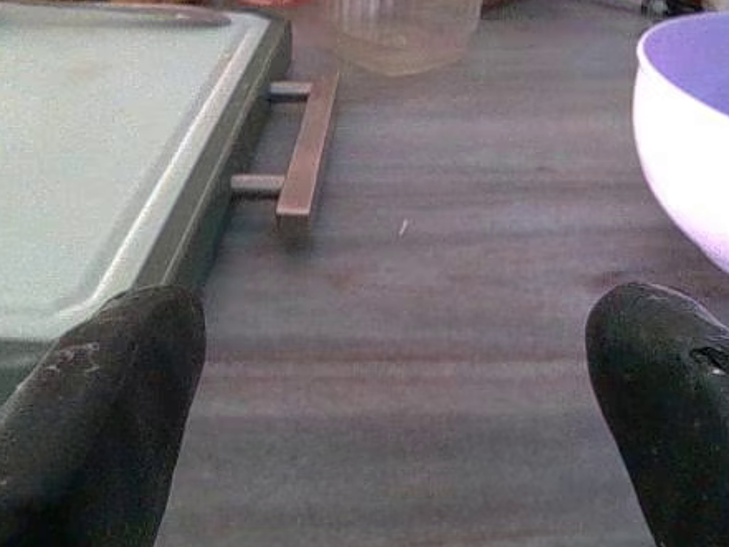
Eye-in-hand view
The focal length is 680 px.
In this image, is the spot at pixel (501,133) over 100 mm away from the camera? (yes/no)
yes

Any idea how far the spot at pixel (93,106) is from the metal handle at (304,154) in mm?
91 mm

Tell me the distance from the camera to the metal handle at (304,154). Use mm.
247 mm

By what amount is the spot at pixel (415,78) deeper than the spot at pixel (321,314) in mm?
154 mm

